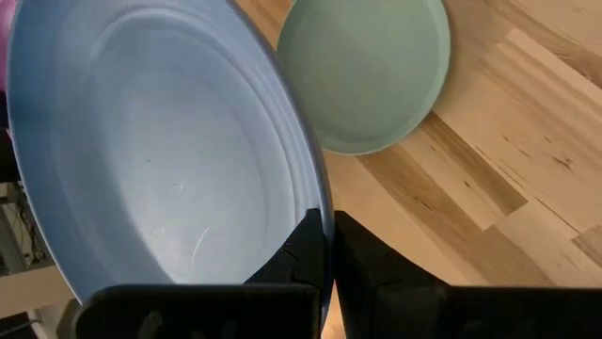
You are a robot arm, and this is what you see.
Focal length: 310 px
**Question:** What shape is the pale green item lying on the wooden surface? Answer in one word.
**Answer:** Round

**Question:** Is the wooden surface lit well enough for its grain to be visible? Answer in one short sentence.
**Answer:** Yes, the wooden surface is lit well enough to see its grain.

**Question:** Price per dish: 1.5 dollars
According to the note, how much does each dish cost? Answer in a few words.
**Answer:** 1.5 dollars per dish

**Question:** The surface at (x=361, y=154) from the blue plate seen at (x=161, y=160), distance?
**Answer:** About 22.1 centimetres apart.

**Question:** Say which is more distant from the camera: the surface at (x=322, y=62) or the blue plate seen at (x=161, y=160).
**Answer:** the surface at (x=322, y=62)

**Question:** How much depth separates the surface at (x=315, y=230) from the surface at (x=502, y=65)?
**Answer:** It's 16.2 centimetres farther away.

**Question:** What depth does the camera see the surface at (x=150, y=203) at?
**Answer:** Roughly 17.3 centimetres.

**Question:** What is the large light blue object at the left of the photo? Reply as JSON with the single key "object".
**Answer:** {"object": "plate"}

